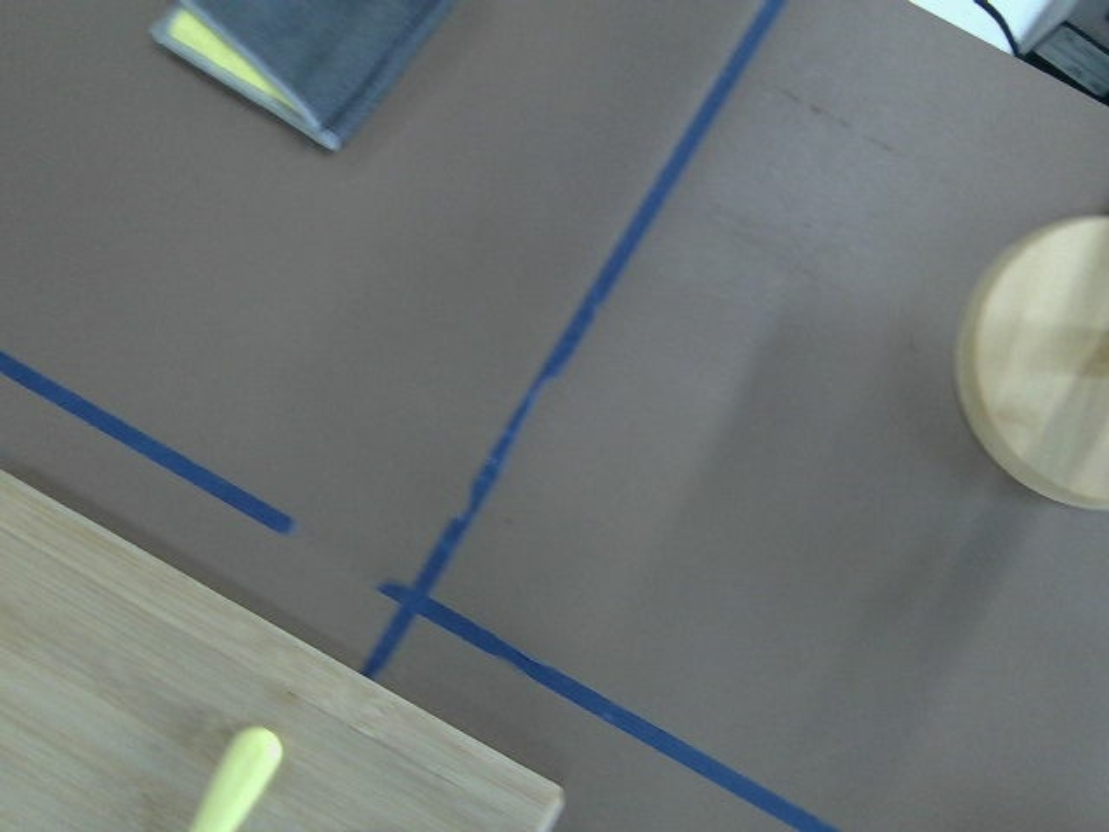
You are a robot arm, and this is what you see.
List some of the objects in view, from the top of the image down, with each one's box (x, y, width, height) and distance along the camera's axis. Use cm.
gray cloth: [152, 0, 302, 149]; 39.9 cm
round wooden board: [957, 217, 152, 293]; 39.3 cm
wooden cutting board: [0, 471, 561, 361]; 36.7 cm

